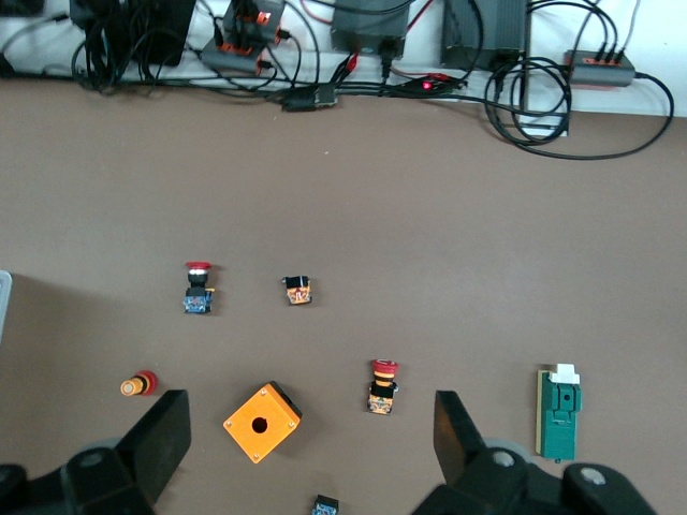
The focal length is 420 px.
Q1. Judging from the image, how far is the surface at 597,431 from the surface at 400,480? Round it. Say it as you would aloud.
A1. Thirty centimetres.

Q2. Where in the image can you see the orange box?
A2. 259,423

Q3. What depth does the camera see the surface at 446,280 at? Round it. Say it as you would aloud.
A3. Sixty-five centimetres.

